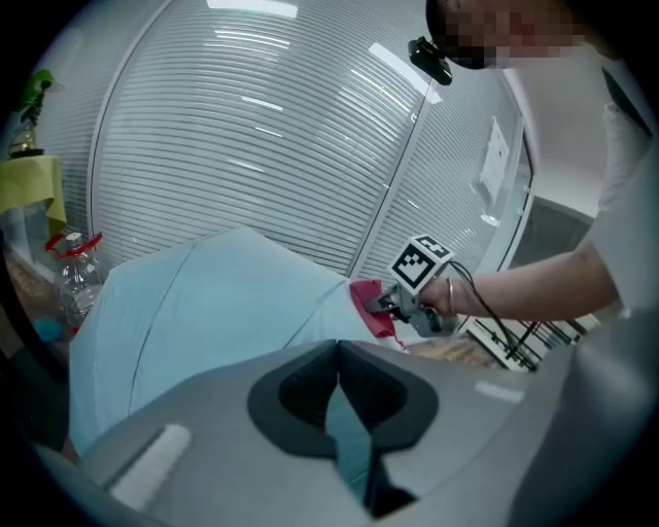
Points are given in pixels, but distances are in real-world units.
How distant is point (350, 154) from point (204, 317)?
0.55m

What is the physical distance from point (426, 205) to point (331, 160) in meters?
0.48

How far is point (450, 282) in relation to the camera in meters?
0.21

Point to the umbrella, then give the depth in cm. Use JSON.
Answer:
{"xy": [207, 299], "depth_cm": 17.2}

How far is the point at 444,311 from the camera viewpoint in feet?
0.70

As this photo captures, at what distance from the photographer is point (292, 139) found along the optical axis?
376 millimetres

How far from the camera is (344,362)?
9.4 cm

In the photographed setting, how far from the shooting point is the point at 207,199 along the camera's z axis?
37.4 centimetres

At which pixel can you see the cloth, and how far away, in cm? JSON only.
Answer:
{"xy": [361, 293], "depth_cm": 33.7}

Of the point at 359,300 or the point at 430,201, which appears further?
the point at 430,201

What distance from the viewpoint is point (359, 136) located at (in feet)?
1.38

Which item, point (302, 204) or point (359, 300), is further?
point (302, 204)

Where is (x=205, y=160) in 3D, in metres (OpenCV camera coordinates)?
(-0.359, -0.295, 0.323)

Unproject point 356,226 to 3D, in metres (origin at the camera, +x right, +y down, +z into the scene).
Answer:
(0.096, -0.135, 0.569)

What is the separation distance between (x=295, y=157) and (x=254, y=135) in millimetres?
135

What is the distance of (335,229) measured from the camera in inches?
21.56

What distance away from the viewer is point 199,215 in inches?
15.12

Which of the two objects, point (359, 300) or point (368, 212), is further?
point (368, 212)

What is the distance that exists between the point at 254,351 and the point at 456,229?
3.503 feet
